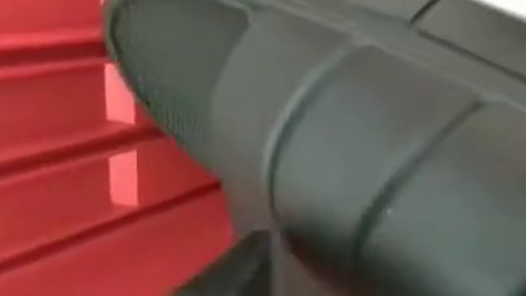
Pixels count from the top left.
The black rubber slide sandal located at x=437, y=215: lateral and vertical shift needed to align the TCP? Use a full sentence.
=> You point straight at the black rubber slide sandal located at x=437, y=215 after moving 0.9 centimeters right and 1.9 centimeters up.
